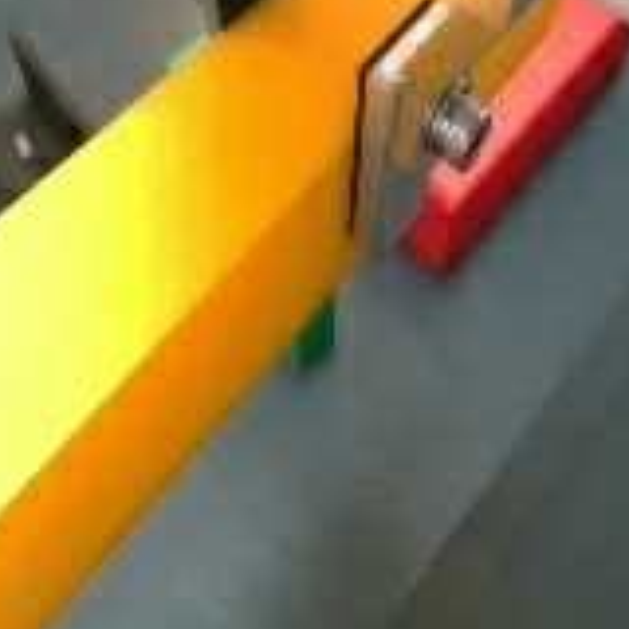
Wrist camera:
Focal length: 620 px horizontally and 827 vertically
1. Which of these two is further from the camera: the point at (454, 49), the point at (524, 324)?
point at (524, 324)
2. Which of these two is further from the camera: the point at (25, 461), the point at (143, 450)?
point at (143, 450)
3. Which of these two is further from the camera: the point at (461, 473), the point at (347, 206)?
point at (461, 473)
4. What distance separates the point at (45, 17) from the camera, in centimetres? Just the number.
52
